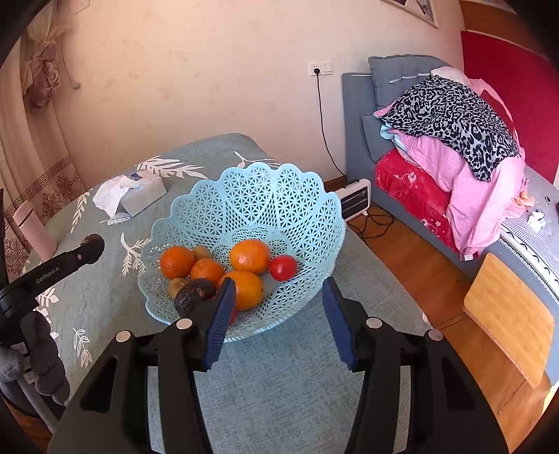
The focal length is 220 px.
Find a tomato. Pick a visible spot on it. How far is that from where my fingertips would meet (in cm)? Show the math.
Where the fingertips would meet: at (278, 288), depth ≈ 12.9 cm
Tomato: at (283, 267), depth ≈ 19.9 cm
Ahead = object depth - fingertip depth = 19.9 - 12.9 = 7.0 cm
Right of the fingertips ≈ 0.5 cm
Down from the fingertips ≈ -0.1 cm
Distance = √(ahead² + right² + down²) = √(7.0² + 0.5² + (-0.1)²) = 7.0 cm
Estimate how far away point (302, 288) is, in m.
0.18
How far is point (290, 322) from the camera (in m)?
0.18
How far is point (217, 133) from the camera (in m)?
1.07
